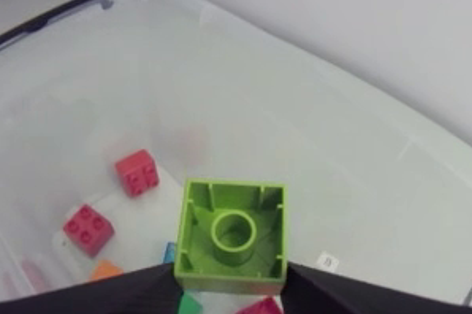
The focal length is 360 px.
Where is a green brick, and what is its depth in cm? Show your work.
Pixel: (247, 230)
Opposite edges: (229, 291), (234, 183)
Size in the image = sqrt((234 - 229)^2 + (291 - 183)^2) = 108 px
True size ≈ 3.2 cm
Depth = focal length * true size / size in the image = 360 * 3.2 / 108 = 10.7 cm
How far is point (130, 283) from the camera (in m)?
0.07
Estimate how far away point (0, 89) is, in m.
0.19
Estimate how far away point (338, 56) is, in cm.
48.1
